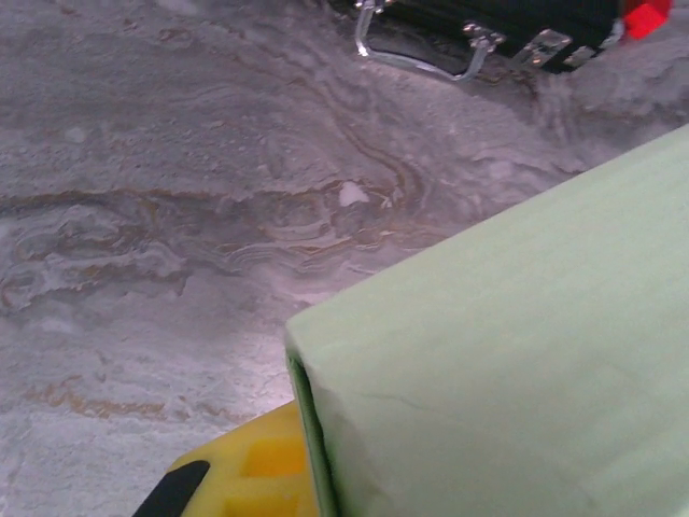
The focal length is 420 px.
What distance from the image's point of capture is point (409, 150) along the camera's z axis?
32.6 centimetres

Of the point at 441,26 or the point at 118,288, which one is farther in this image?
the point at 441,26

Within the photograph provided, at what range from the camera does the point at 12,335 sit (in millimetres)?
234

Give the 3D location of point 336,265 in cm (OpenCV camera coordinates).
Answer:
(-0.9, 0.4, 29.6)

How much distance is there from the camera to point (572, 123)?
380 millimetres

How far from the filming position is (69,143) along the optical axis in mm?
256

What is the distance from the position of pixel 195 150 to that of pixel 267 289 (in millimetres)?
104

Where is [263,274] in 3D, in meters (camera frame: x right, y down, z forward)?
(-0.057, 0.010, 0.280)

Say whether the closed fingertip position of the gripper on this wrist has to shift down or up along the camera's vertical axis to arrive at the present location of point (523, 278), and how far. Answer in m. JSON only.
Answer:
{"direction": "up", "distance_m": 0.033}

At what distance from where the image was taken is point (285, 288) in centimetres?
28.3

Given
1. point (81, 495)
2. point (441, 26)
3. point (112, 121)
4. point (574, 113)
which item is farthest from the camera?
point (574, 113)

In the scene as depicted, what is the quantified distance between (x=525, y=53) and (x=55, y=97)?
13.52 inches

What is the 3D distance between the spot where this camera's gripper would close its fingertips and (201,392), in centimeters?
19.6

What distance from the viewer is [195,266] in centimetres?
26.8

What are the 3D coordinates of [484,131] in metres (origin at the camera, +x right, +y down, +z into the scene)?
(0.112, -0.106, 0.350)

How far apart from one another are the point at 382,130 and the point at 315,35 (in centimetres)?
8.8

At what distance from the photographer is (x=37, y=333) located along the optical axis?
0.779ft

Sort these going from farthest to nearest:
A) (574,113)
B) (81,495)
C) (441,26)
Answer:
(574,113), (441,26), (81,495)

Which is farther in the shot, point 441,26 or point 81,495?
point 441,26

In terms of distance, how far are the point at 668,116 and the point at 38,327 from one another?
560 mm

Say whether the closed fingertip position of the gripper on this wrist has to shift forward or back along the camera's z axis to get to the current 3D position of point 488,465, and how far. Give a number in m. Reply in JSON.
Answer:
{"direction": "back", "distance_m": 0.052}

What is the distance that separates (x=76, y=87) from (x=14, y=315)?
0.468 ft

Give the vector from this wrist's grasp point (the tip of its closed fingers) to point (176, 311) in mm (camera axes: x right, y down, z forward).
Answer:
(-109, -2, 168)

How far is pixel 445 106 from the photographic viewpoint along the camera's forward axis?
1.121 feet

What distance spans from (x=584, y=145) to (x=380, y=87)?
199 mm

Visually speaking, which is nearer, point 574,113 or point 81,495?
point 81,495

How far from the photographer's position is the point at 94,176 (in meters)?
0.258
